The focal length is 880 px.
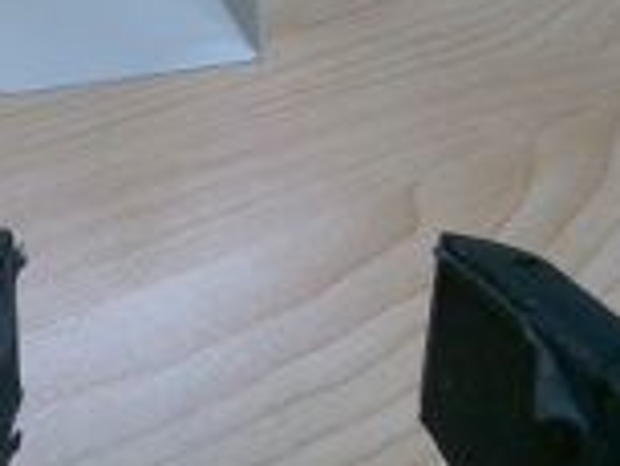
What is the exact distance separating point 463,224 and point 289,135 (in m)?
0.053

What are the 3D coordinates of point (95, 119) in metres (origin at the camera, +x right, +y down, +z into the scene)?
(-0.056, -0.029, 0.223)

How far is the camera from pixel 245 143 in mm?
238

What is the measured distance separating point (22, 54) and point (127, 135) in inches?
1.46

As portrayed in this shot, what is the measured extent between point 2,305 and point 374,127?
0.597 feet

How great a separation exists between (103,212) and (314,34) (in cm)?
10.5

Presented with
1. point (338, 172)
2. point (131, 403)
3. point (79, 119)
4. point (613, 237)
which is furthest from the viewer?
point (613, 237)

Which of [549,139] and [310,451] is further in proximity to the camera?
[549,139]

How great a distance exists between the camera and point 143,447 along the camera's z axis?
0.174 m

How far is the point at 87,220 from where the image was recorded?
20.2 cm

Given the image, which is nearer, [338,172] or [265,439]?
[265,439]

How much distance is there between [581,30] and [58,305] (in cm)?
23.0

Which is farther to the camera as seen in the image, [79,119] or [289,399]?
[79,119]

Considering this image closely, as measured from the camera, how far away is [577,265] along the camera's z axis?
0.847 ft

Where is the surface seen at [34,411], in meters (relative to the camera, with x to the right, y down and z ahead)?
(-0.055, 0.036, 0.169)

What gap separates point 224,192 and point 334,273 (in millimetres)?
34

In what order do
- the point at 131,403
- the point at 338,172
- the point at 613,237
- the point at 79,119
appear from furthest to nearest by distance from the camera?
the point at 613,237
the point at 338,172
the point at 79,119
the point at 131,403

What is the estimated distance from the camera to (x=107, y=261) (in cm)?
19.7

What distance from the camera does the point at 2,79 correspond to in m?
0.218

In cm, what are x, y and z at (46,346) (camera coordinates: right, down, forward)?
(-5.5, 2.4, 17.8)

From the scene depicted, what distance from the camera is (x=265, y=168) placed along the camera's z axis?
0.771ft

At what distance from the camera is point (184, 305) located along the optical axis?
19.8cm

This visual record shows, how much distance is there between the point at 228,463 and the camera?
0.179 m
